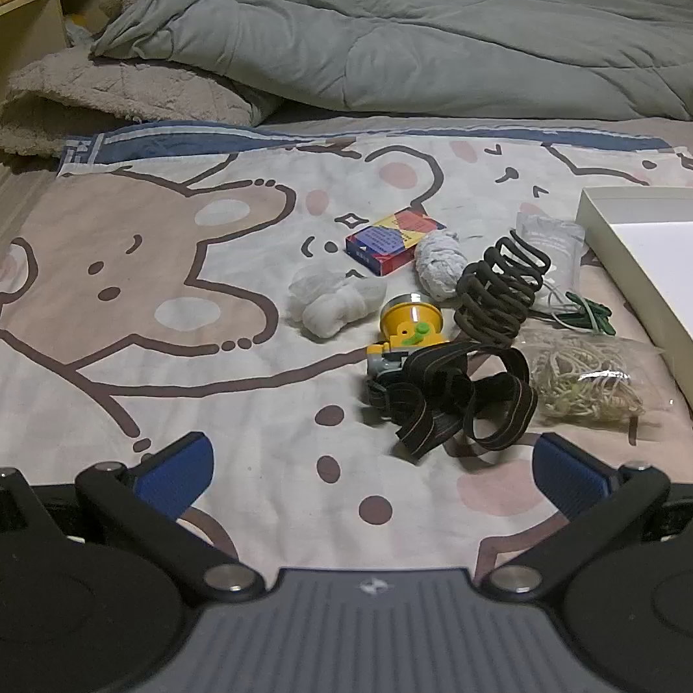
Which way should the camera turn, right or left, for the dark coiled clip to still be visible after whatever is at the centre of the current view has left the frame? right
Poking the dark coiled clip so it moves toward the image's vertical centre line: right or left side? right
